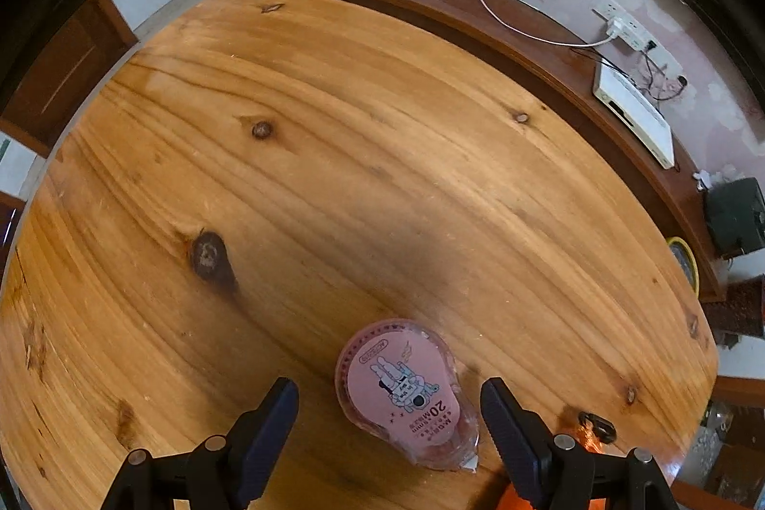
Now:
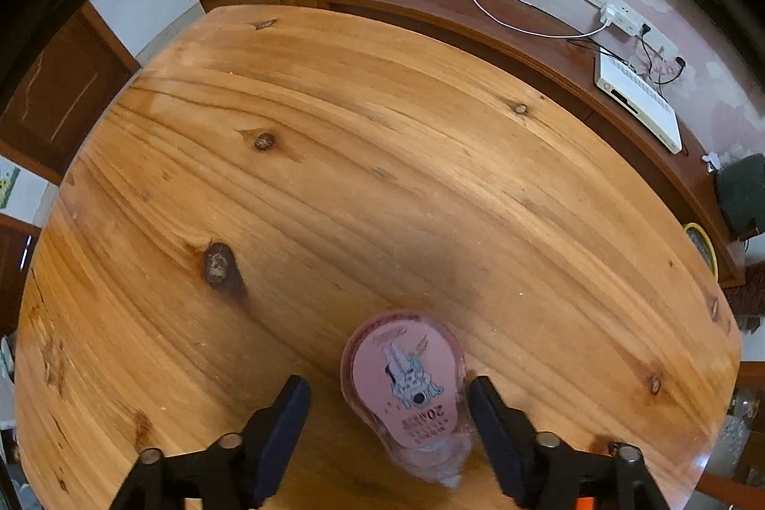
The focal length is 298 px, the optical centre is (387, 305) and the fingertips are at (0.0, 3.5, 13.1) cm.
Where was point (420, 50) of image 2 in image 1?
[423, 48]
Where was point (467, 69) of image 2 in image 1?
[470, 71]
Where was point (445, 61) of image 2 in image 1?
[448, 62]
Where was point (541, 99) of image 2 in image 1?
[541, 109]
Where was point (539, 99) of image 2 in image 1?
[539, 108]
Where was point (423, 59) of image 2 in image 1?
[427, 57]
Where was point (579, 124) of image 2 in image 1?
[577, 137]
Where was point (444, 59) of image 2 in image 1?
[447, 59]
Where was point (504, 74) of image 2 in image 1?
[505, 79]
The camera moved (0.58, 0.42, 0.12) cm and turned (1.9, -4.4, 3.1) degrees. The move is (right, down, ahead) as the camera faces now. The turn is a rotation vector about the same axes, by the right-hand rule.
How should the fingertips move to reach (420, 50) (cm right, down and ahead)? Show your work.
Same point in image 1: (423, 48)
Lens distortion: too large to triangulate
Estimated depth ~ 13.6 cm
Right of the camera ~ 2.0 cm
Down from the camera ~ -16.1 cm
From the fingertips = (right, down, depth) - fingertips = (2.0, -16.1, 13.6) - (0.0, 3.5, 13.1) = (2.0, -19.6, 0.5) cm
Between the fingers? no
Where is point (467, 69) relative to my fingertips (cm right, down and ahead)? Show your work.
Same point in image 1: (470, 71)
Lens distortion: too large to triangulate
Estimated depth ~ 13.6 cm
Right of the camera ~ 5.0 cm
Down from the camera ~ -14.6 cm
From the fingertips = (right, down, depth) - fingertips = (5.0, -14.6, 13.6) - (0.0, 3.5, 13.1) = (5.0, -18.1, 0.5) cm
Between the fingers? no
